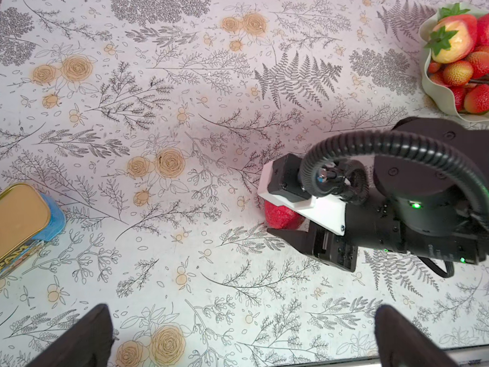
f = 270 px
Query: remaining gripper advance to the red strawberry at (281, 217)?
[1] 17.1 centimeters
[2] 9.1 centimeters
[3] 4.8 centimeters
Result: [1] 17.1 centimeters
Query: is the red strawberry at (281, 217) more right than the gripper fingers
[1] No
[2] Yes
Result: [2] Yes
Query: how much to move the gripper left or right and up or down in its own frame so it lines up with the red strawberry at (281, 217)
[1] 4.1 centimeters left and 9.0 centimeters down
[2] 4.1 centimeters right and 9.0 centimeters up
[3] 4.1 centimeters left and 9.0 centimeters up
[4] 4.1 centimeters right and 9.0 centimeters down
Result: [4] 4.1 centimeters right and 9.0 centimeters down
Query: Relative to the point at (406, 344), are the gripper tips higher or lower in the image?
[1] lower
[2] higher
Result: [2] higher
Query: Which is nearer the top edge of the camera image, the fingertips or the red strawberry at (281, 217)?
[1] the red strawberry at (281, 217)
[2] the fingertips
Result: [1] the red strawberry at (281, 217)
